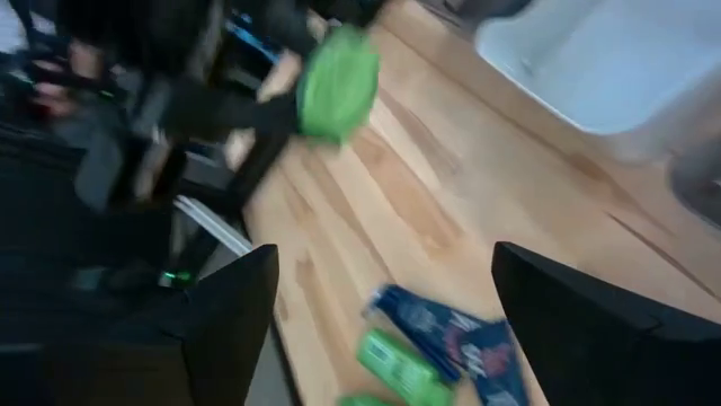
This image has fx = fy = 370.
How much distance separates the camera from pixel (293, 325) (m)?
0.466 meters, roughly.
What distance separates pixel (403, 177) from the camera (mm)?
It's roughly 404 millimeters from the lens.
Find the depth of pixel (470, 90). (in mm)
About 372 millimeters from the camera.
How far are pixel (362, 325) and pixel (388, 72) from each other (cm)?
I'd say 30.7 centimeters.
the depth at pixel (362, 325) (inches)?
15.4 inches, roughly.
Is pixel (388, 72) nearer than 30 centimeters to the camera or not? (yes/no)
no
